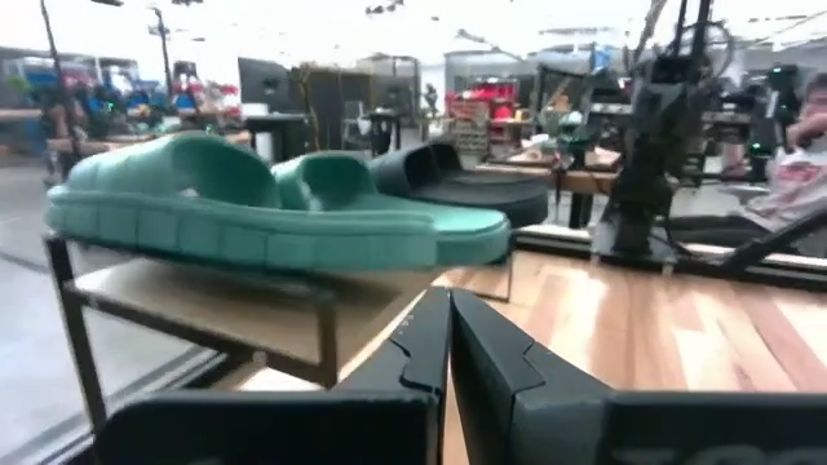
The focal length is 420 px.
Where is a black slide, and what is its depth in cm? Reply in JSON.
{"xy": [420, 175], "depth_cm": 42.6}
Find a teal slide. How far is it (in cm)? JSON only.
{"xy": [178, 195], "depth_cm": 21.2}
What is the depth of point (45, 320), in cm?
221.3
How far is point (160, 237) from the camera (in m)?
0.210
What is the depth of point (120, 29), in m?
3.595
